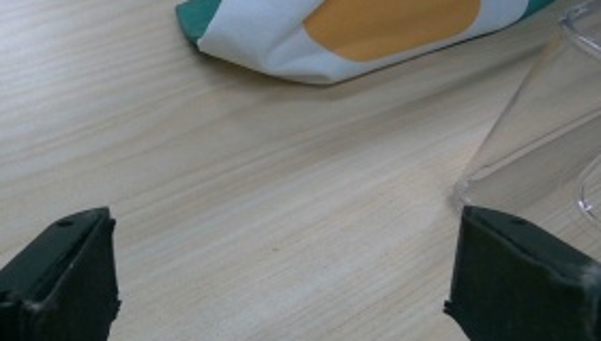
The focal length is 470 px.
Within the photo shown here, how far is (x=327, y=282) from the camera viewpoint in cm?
16.1

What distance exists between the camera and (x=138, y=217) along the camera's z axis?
0.162 metres

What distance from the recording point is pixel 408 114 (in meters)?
0.232

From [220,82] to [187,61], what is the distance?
0.072ft

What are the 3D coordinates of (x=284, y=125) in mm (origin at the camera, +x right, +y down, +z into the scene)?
(-8, -20, 209)

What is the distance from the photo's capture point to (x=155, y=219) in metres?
0.163

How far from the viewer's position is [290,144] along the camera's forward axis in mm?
202

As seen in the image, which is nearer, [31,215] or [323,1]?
[31,215]

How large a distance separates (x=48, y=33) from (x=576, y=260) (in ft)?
0.780

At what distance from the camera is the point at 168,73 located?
21.8 cm

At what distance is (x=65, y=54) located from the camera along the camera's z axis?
0.702ft

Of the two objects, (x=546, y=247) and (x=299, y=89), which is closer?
(x=546, y=247)

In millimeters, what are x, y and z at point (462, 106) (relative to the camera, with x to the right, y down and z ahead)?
(80, -32, 244)

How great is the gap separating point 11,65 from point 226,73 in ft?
0.325

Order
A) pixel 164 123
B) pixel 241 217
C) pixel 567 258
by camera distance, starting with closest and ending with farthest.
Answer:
pixel 567 258, pixel 241 217, pixel 164 123

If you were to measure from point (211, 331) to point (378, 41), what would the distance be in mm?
156

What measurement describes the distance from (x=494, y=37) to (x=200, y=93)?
0.187 meters

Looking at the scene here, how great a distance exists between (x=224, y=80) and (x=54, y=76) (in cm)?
7.8

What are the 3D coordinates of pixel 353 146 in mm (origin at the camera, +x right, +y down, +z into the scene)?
(22, -10, 209)

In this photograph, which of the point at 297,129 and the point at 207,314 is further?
the point at 297,129

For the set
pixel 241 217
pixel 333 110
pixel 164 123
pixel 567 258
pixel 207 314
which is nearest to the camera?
pixel 567 258

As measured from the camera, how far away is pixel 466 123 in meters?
0.236

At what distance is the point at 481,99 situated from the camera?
0.821 feet
